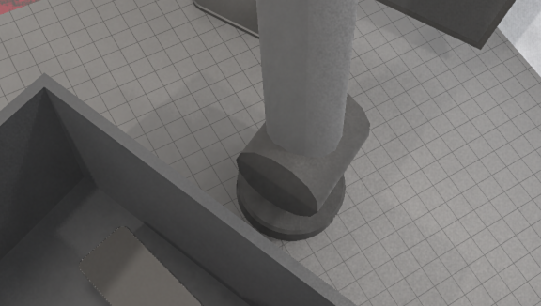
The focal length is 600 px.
[request] Distance of the phone located at x=138, y=283 from the lens? A rough figure will do. Write numbers in words.
[reply] Six hundred sixty-one millimetres.
[request] Now find how far the phone located at x=138, y=283 is from the spot at pixel x=301, y=3. A rough figure will do. Write numbers in words.
[reply] Three hundred seventy-nine millimetres.
[request] Estimate how far from the lens the spot at pixel x=254, y=234 is. A rough figure will do. Write numbers in words.
[reply] Five hundred thirty-four millimetres.
[request] nearer the camera? the spot at pixel x=298, y=203 or the spot at pixel x=315, y=101
[reply] The spot at pixel x=315, y=101.
[request] How far does the spot at pixel x=317, y=76 lie from the point of view of this shot? A rough figure will do. Write numbers in words.
[reply] Five hundred six millimetres.
[request] Taking the spot at pixel x=301, y=3 as the reference, how far behind it is the spot at pixel x=498, y=31 in depth? A rough figure will do. Write numbers in words.
[reply] Five hundred eighteen millimetres.
